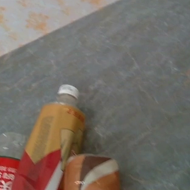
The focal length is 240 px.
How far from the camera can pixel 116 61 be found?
410 millimetres

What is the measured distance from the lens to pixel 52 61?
48.4 centimetres

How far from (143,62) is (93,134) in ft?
0.459

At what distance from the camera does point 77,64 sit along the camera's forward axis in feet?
1.465

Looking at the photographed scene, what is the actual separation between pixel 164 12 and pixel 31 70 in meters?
0.289

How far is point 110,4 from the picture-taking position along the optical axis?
51.7 cm

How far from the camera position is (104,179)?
0.816 feet

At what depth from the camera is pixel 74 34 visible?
50.8 cm

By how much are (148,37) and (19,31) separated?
0.309 m

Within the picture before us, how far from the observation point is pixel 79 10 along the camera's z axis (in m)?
0.526

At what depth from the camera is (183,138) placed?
29.0 centimetres

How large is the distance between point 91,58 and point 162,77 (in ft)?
0.479

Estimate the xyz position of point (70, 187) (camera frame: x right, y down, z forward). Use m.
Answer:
(-0.025, 0.093, 0.247)

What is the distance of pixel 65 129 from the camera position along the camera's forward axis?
30.1cm

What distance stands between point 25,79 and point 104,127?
8.89 inches

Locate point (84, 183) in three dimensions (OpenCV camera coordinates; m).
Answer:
(-0.010, 0.086, 0.242)

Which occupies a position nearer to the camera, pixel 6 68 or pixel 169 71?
pixel 169 71

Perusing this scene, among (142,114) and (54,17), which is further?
(54,17)

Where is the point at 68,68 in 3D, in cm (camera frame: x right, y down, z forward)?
(-5.0, -5.2, 45.2)

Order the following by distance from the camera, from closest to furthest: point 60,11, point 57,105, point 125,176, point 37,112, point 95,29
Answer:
point 125,176
point 57,105
point 37,112
point 95,29
point 60,11

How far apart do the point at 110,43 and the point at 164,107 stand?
0.177m

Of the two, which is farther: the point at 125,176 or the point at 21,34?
the point at 21,34

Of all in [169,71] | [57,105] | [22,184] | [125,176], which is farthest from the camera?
[169,71]
